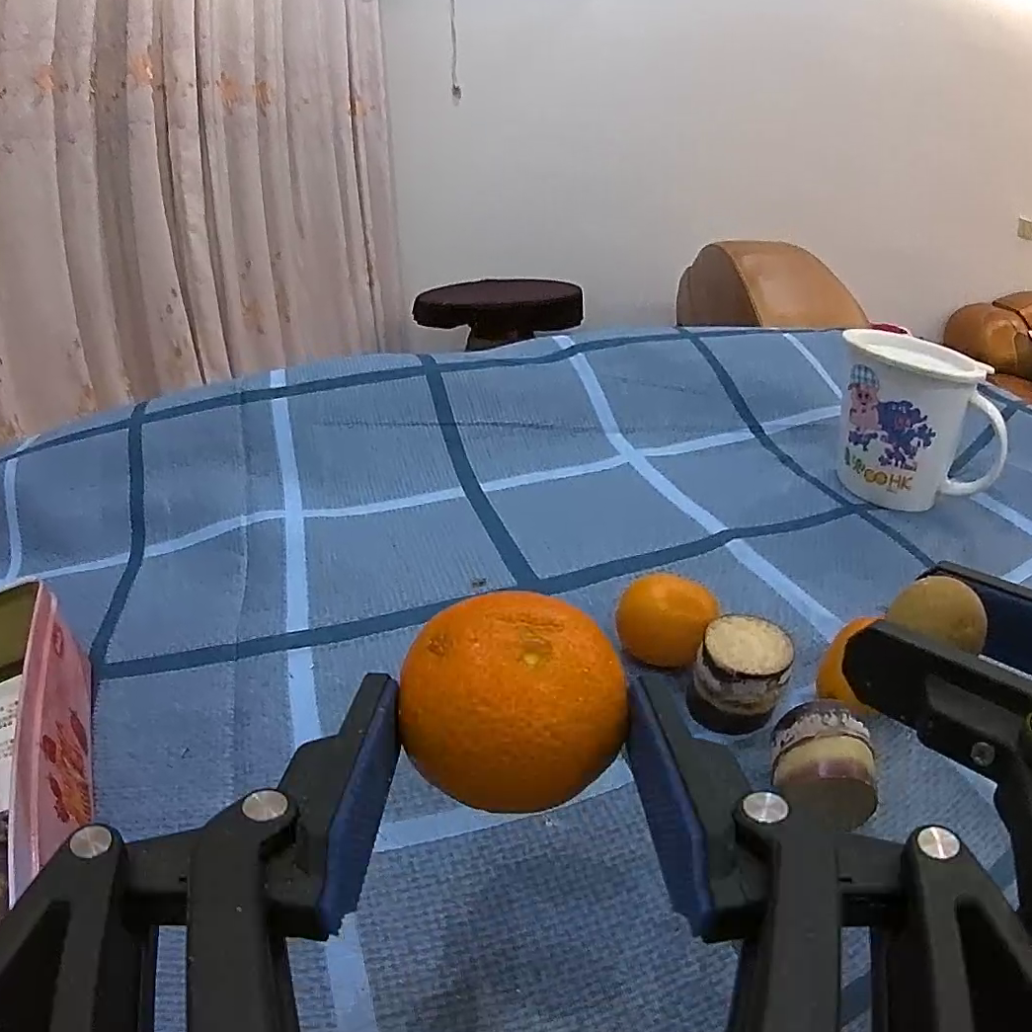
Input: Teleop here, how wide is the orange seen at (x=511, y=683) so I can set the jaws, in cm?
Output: Looks like 4.3cm.
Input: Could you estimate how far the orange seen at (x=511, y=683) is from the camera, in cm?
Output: I'd say 10.5cm.
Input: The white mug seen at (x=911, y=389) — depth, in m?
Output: Roughly 0.283m.
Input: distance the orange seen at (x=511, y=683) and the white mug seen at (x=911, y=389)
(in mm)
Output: I get 308mm.
